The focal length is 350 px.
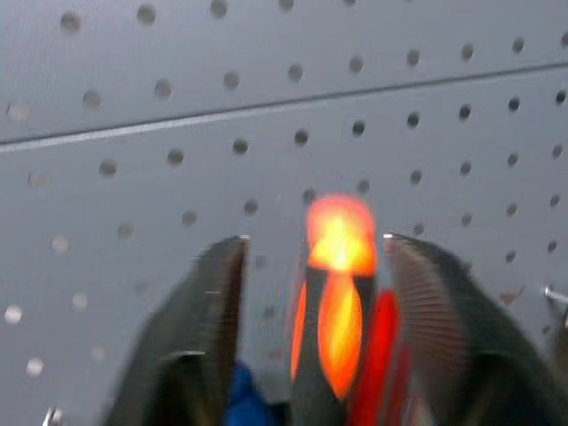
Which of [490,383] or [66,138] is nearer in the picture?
[490,383]

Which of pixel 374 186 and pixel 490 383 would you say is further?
pixel 374 186

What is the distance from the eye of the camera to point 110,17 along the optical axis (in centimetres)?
12.6

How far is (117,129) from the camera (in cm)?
13.4

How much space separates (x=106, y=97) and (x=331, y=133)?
3.57 inches

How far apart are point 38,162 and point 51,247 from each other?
34mm

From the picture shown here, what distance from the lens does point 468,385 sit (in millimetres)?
61

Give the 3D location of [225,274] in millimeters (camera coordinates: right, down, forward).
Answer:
(-13, 13, 77)

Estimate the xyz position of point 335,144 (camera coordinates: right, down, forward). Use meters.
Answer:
(0.022, -0.031, 0.151)

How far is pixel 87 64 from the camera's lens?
128 mm

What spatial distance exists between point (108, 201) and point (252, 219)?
2.31 inches

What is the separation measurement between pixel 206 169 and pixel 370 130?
0.239 ft

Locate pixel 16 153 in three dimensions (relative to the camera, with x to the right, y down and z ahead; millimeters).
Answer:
(-100, -24, 129)

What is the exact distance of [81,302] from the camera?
14.6 centimetres

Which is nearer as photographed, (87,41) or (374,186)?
(87,41)

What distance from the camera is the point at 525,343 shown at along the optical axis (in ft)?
0.205

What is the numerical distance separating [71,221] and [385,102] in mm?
139

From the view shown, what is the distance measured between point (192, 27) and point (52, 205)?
0.288 feet

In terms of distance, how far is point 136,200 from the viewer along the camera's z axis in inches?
5.55

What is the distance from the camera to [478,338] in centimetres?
6.1

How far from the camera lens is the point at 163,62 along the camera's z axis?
0.132 m
